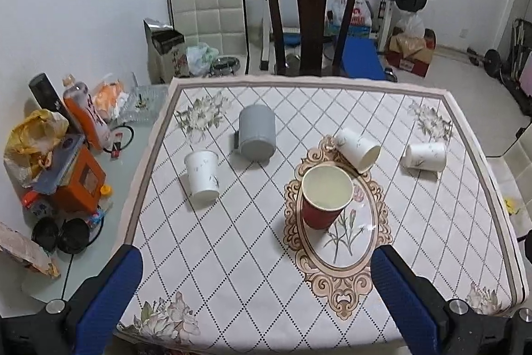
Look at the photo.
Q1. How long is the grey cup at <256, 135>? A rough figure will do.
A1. 126mm.

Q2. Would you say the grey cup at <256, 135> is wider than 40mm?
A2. Yes.

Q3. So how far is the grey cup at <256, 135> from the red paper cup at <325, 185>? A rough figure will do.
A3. 190mm.

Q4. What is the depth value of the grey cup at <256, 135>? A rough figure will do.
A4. 581mm.

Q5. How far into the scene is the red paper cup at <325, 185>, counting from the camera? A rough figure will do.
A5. 462mm.

